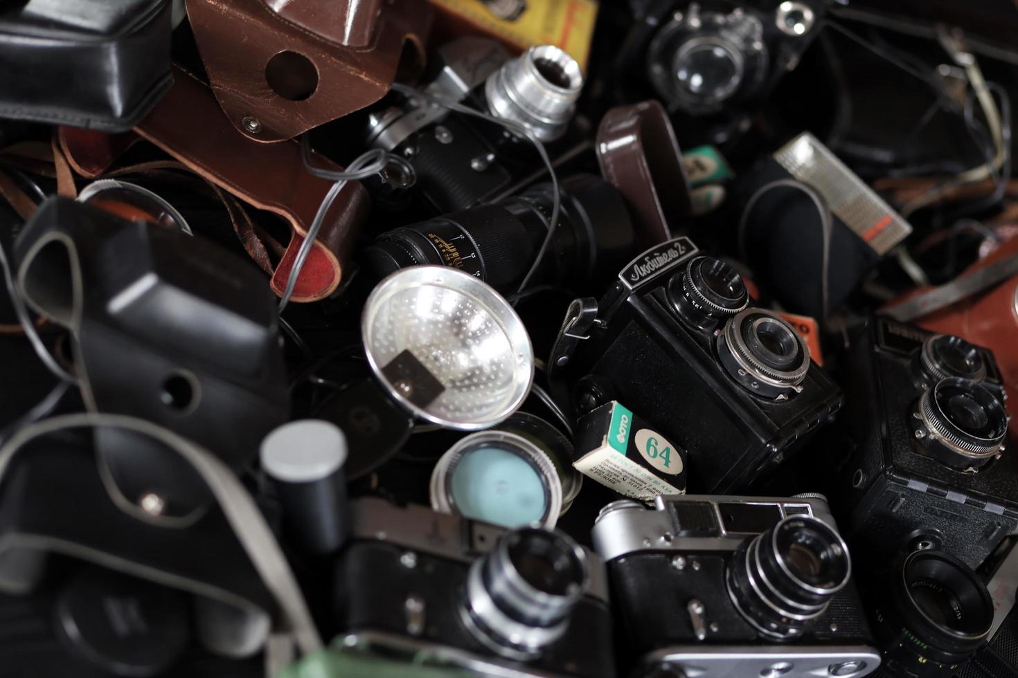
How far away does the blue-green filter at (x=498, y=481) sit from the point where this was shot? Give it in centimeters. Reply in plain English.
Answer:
Estimated at 65.0 cm.
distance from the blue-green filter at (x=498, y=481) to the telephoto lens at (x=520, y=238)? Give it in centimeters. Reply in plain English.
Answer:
Just about 13.6 cm.
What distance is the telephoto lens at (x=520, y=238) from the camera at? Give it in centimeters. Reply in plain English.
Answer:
71.7 cm.
